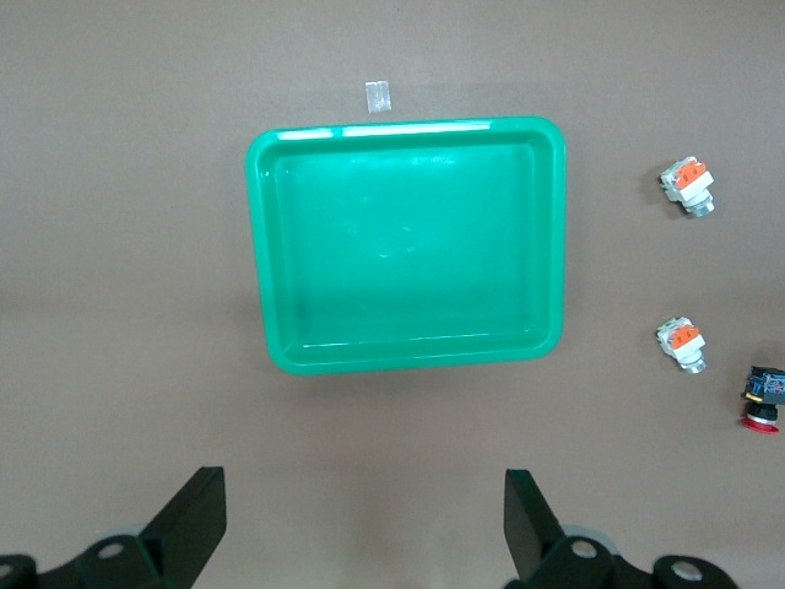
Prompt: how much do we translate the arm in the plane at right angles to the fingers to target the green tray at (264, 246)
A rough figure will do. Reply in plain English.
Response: Go 13 centimeters to the left and 9 centimeters up.

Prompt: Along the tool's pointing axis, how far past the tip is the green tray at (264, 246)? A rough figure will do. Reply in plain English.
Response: Roughly 34 centimeters.

